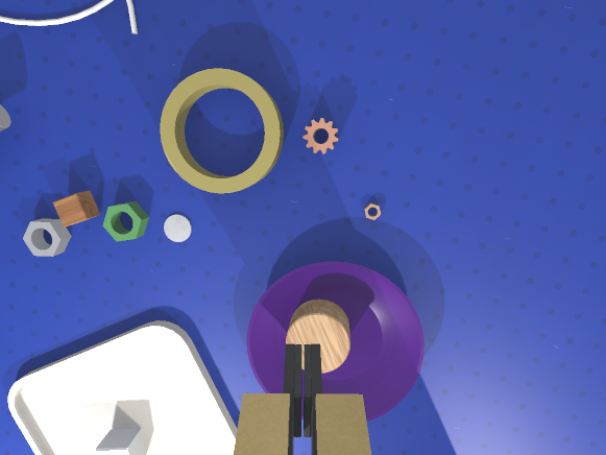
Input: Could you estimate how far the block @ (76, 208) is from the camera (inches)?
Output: 15.5
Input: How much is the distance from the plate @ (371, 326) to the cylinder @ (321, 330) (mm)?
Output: 59
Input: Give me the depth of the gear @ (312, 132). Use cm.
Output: 36.7
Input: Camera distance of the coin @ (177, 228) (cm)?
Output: 41.3
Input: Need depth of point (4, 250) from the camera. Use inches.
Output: 17.1
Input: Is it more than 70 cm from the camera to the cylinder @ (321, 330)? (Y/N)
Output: N
